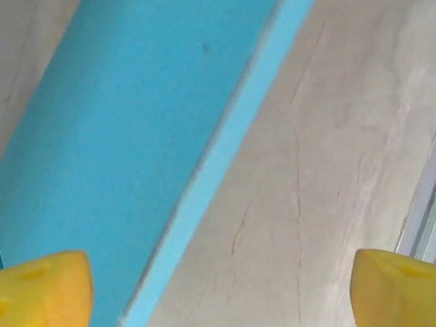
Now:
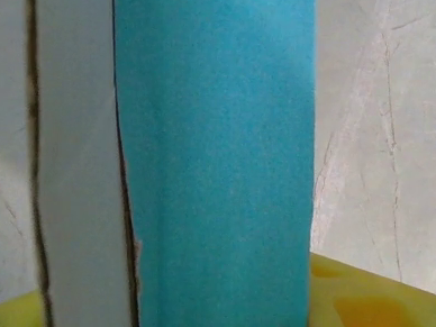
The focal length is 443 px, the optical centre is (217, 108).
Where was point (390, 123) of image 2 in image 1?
[297, 197]
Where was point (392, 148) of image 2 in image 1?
[298, 218]
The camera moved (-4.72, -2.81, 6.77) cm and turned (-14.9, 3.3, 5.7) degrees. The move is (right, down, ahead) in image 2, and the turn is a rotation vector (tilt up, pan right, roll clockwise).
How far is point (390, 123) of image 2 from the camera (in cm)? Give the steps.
Same point in image 1: (297, 197)
Lens distortion: small
Corrected for the turn = (297, 197) rotated by (14.9, -3.3, -5.7) degrees = (272, 74)
Shift in x = 272 - 390 = -118 px
Pixels from centre = 272 - 217 = 55 px
Depth = (focal length * move right - pixels from centre * move ahead) / shift = (443 * (-4.72) - 55 * 6.77) / (-118) = (-2090.96 - 372.35) / (-118) = -2463.31 / (-118) = 20.9 cm
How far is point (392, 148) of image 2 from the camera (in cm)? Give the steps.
Same point in image 1: (298, 218)
Lens distortion: small
Corrected for the turn = (298, 218) rotated by (14.9, -3.3, -5.7) degrees = (274, 93)
Shift in x = 274 - 392 = -118 px
Pixels from centre = 274 - 217 = 57 px
Depth = (focal length * move right - pixels from centre * move ahead) / shift = (443 * (-4.72) - 57 * 6.77) / (-118) = (-2090.96 - 385.89) / (-118) = -2476.85 / (-118) = 21.0 cm
